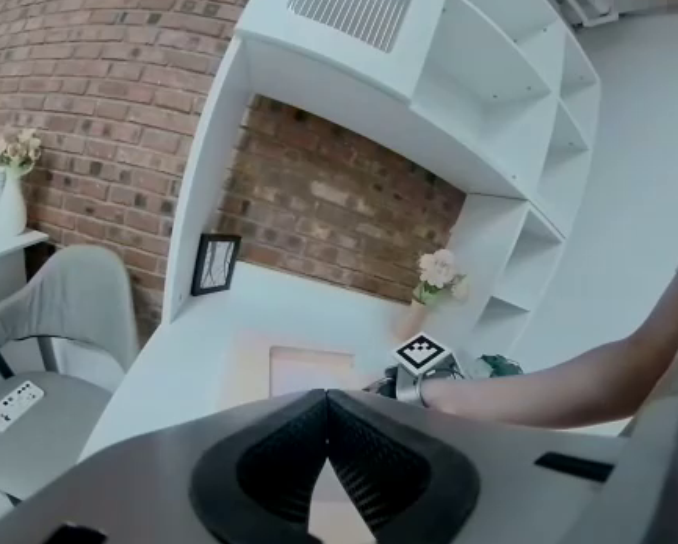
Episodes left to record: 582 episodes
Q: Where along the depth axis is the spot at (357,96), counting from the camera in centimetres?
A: 37.9 cm or so.
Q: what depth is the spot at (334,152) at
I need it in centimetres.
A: Depth: 64.5 cm.
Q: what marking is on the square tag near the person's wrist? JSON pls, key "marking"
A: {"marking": "black and white fiducial-style pattern"}
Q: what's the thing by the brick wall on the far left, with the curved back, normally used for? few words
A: sitting on
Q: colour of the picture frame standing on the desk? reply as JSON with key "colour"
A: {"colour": "black"}
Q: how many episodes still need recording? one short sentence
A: There are 582 episodes left to record.
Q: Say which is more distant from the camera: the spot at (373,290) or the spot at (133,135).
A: The spot at (373,290), it's more distant.
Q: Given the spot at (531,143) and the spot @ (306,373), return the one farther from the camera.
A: Farther: the spot at (531,143)
